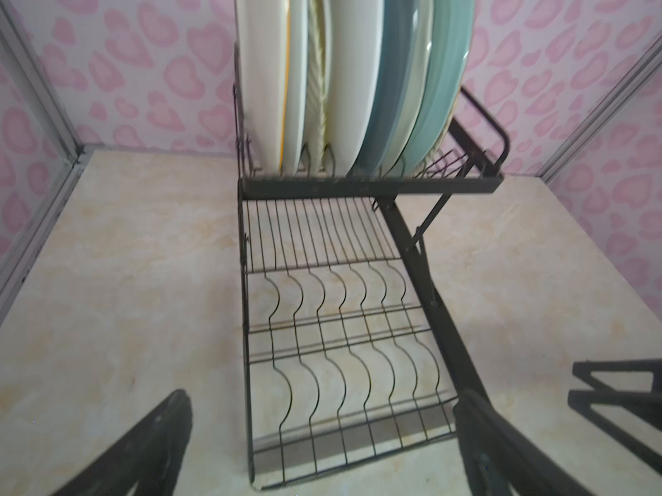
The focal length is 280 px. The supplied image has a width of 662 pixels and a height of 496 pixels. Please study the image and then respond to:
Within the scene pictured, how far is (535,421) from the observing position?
40.9 centimetres

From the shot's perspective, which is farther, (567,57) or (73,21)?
(567,57)

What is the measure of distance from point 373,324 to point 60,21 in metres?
0.67

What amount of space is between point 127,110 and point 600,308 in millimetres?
996

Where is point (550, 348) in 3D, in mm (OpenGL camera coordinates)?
(371, -160, -485)

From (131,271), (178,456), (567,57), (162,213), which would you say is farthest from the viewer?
(567,57)

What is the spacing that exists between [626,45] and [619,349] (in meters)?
0.58

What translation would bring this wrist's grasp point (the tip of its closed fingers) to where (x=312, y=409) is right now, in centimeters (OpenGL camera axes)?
(-2.0, -14.4, -26.2)

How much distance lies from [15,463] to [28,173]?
1.453ft

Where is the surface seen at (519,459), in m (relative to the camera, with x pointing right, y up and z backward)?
(0.044, -0.046, -0.067)

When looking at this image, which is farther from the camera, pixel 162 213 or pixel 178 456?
pixel 162 213

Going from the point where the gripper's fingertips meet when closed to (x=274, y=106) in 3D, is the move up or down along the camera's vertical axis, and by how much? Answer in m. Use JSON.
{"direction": "up", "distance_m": 0.135}

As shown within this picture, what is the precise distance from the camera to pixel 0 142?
41.9 cm

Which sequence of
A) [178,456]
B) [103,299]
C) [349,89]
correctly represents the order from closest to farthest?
[178,456]
[349,89]
[103,299]

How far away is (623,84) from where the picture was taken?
0.66m

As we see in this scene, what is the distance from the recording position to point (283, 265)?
470 mm

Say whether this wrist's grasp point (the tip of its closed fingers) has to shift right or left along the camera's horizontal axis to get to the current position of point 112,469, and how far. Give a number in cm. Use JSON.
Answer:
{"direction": "left", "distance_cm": 4.5}

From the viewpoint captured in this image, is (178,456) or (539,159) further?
(539,159)

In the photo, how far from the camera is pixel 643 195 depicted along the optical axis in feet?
2.14

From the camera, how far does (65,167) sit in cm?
53.9

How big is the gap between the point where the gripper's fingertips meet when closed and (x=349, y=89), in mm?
192

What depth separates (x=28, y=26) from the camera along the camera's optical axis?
416 millimetres

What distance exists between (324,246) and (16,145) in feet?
1.80

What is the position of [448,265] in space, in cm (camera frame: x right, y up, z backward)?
(22.6, -3.1, -54.8)

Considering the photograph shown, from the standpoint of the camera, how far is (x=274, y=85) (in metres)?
0.17

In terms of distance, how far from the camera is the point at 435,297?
1.411 ft

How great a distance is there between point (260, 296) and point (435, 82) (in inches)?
13.62
